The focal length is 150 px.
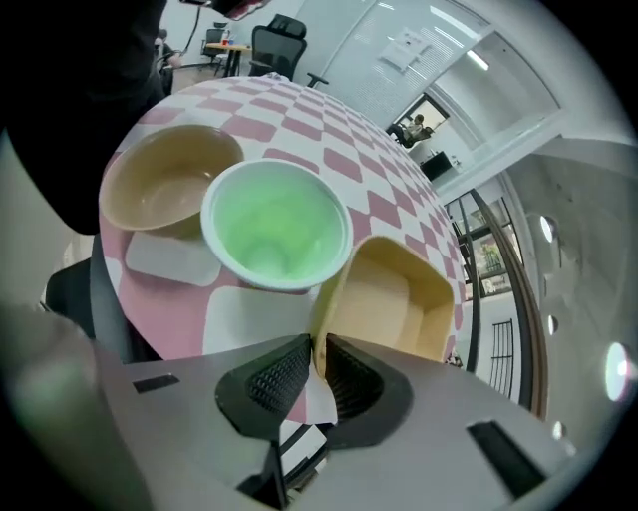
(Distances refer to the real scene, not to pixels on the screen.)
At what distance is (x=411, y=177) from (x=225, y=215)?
0.573m

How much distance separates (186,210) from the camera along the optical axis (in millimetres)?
104

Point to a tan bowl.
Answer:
(169, 185)

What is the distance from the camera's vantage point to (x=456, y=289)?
30.9 centimetres

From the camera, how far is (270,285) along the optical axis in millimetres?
53

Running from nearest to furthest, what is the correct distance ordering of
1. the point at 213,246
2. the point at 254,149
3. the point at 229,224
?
the point at 213,246, the point at 229,224, the point at 254,149

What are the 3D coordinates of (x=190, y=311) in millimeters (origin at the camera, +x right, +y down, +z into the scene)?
(-99, 40, 89)

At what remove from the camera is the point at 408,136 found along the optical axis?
2420mm

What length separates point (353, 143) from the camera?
0.307 meters

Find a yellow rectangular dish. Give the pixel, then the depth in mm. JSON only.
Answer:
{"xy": [384, 299], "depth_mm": 152}

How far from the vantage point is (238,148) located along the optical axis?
0.098 meters

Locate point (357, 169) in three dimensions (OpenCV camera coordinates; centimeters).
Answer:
(7.2, -17.6, 26.1)

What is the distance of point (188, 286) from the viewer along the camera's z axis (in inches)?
3.69

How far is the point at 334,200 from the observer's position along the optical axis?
8.6cm

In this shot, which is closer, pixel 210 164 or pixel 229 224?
pixel 229 224

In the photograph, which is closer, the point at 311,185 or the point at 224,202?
the point at 224,202

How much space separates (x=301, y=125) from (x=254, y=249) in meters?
0.284

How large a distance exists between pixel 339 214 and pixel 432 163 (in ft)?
9.498

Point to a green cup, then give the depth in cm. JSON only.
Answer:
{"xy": [276, 225], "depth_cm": 11.4}

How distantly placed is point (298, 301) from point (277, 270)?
0.034 meters
